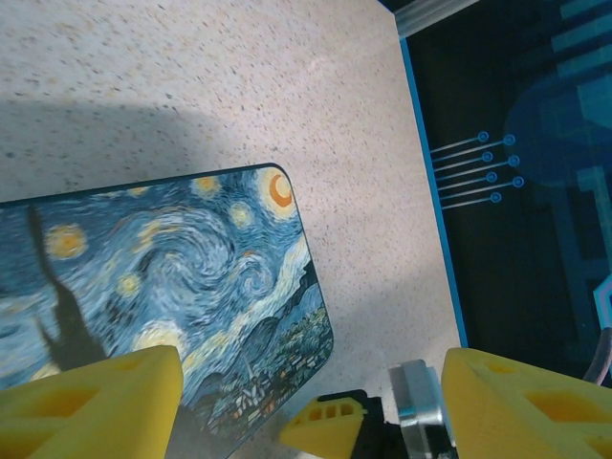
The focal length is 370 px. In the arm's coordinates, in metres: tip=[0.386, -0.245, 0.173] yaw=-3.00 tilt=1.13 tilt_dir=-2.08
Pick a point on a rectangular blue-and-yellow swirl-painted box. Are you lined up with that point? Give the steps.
Rectangular blue-and-yellow swirl-painted box: pixel (173, 277)
Going straight down, the gripper lands at: (64, 358)
Offset right in the picture ≈ 0.010 m
Offset up in the picture ≈ 0.034 m
Picture right, in the arm's axes = (cos(yaw), sin(yaw)) = (cos(-3.00), sin(-3.00)) = (-0.990, -0.141)
Picture up, in the arm's axes = (-sin(yaw), cos(yaw)) = (0.141, -0.990)
Move = offset right * picture right + offset up * picture up = 0.010 * (-0.990, -0.141) + 0.034 * (0.141, -0.990) = (-0.005, -0.035) m
Goal = tip + move = (0.386, -0.245) + (-0.005, -0.035) = (0.381, -0.280) m
Length of the move = sqrt((-0.005)^2 + (-0.035)^2) = 0.035 m
Lined up (within 0.02 m)? 0.035 >= 0.02, so no
